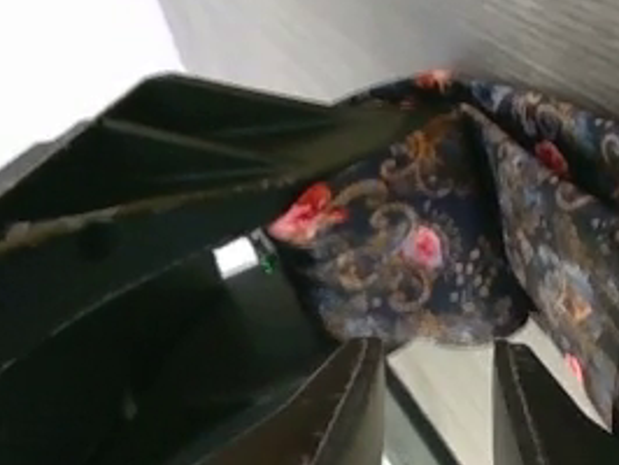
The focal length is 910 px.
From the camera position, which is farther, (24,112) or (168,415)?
(24,112)

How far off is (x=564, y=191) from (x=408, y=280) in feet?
0.182

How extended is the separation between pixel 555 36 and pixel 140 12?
74.7 cm

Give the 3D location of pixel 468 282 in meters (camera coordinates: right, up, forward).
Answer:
(0.034, -0.011, 0.194)

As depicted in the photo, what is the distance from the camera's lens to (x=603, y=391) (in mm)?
149

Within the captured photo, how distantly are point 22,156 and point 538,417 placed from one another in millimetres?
153

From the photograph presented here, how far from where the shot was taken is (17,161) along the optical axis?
0.218 m

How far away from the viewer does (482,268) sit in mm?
193

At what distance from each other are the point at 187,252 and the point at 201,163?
28 mm

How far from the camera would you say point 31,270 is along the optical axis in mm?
179

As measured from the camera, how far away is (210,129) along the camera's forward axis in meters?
0.234

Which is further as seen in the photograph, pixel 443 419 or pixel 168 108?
pixel 443 419

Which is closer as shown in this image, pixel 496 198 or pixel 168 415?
pixel 496 198

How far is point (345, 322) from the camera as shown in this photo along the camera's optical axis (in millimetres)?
208

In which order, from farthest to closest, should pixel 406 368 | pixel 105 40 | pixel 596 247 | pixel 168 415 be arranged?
1. pixel 105 40
2. pixel 406 368
3. pixel 168 415
4. pixel 596 247

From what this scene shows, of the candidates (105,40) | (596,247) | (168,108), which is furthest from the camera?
(105,40)

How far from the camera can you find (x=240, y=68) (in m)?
0.514

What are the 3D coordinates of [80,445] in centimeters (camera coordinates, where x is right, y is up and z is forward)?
(-5.0, -4.7, 21.0)

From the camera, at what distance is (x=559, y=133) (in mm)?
155

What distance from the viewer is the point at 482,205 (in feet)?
0.624

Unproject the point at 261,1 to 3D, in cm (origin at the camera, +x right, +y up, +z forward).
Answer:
(-1.8, 9.4, 38.0)

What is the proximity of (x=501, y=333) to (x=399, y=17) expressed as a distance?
0.270ft

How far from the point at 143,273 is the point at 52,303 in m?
0.018
